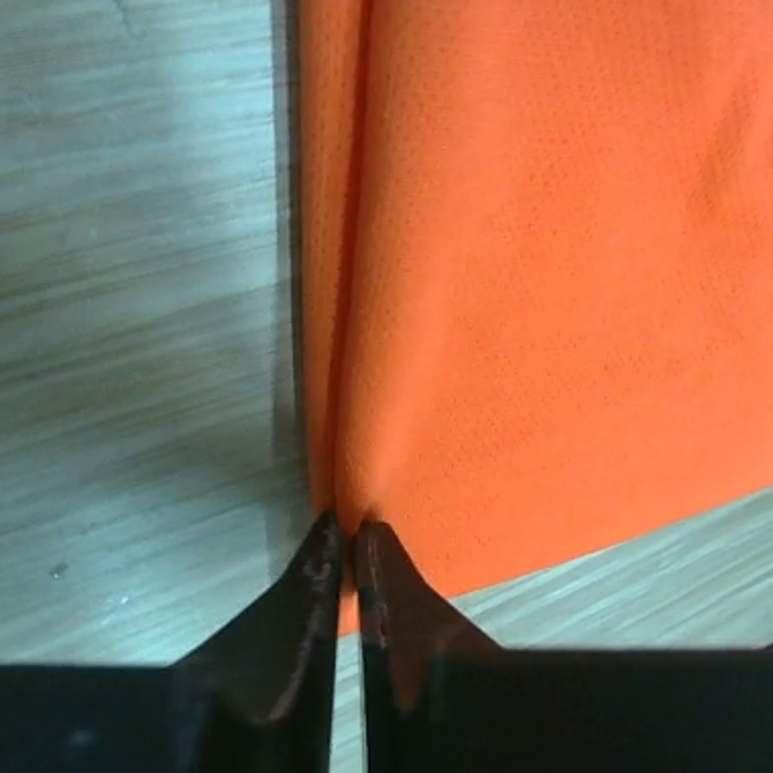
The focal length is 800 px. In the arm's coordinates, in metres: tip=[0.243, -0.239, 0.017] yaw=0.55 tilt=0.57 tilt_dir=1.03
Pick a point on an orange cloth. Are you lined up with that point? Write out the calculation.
Orange cloth: at (664, 210)
Spot straight below the gripper: (338, 514)
Error right in the picture ≈ 0.067 m
Error up in the picture ≈ 0.049 m
Picture right, in the arm's axes = (cos(yaw), sin(yaw)) = (cos(0.55), sin(0.55)) = (0.853, 0.523)
Picture up, in the arm's axes = (-sin(yaw), cos(yaw)) = (-0.523, 0.853)
Move = error right × picture right + error up × picture up = 0.067 × (0.853, 0.523) + 0.049 × (-0.523, 0.853) = (0.032, 0.077) m
Goal = tip + move = (0.243, -0.239) + (0.032, 0.077) = (0.275, -0.162) m
Length of the move = √(0.032² + 0.077²) = 0.083 m
Lined up (within 0.02 m)? 0.083 ≥ 0.02, so no
